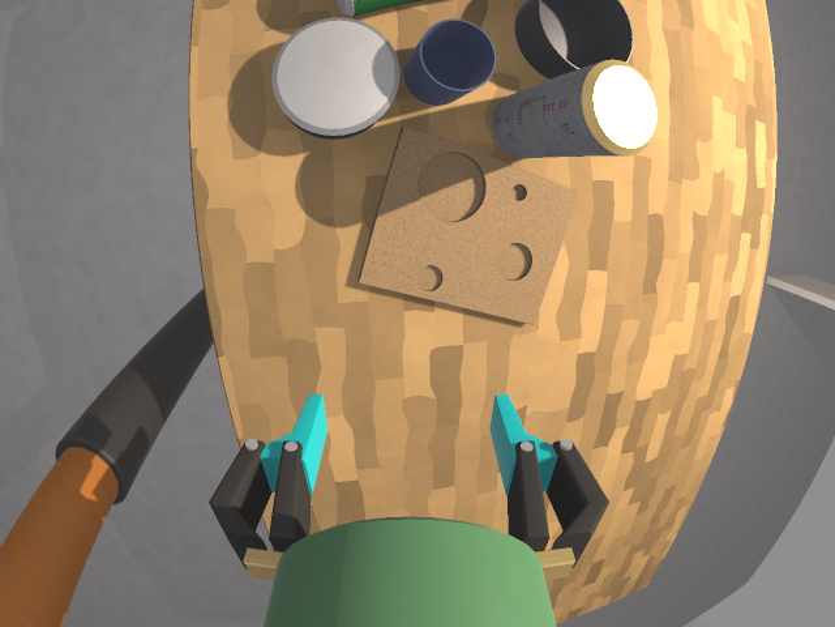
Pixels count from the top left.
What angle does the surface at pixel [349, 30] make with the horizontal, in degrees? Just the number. 0
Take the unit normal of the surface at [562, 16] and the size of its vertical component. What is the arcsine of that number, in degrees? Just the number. 90
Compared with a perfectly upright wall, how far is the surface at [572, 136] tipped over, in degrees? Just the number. 0
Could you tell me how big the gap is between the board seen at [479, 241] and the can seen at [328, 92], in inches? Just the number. 0.7
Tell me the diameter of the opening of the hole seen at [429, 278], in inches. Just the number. 0.8
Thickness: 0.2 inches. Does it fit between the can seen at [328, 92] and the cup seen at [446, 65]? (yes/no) Yes
